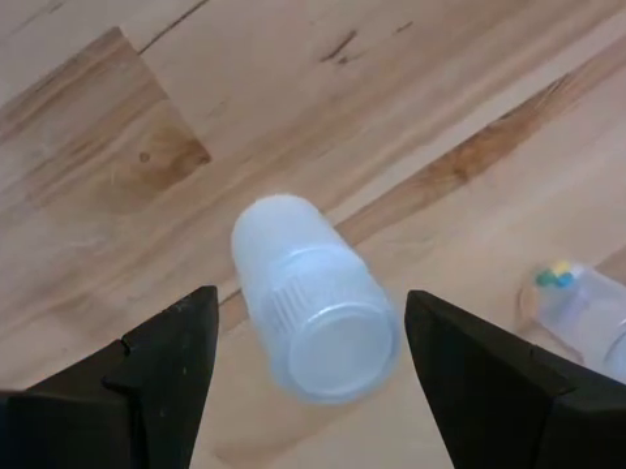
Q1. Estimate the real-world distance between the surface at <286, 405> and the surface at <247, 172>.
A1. They're about 113mm apart.

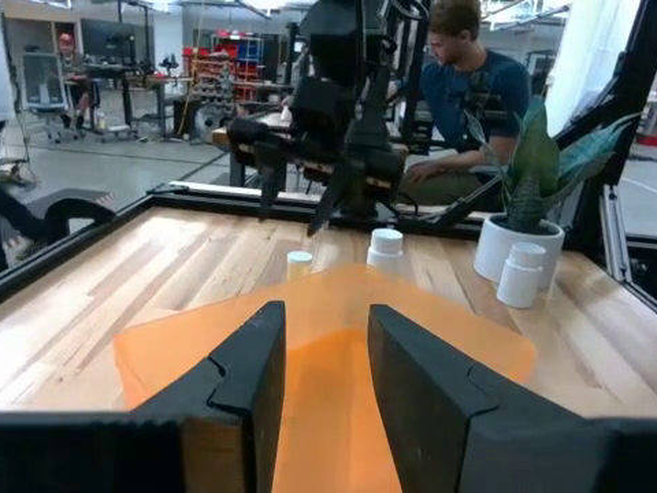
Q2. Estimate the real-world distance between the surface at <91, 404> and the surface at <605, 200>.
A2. They're about 732mm apart.

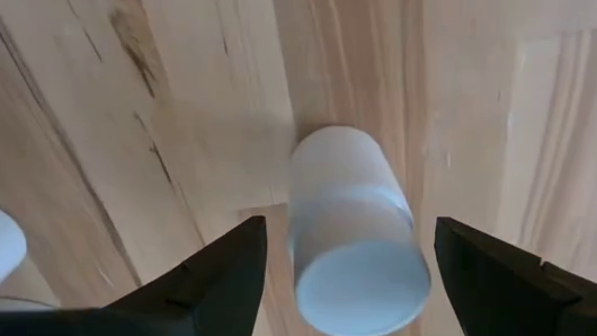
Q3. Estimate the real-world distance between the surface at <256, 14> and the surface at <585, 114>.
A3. They're about 136mm apart.

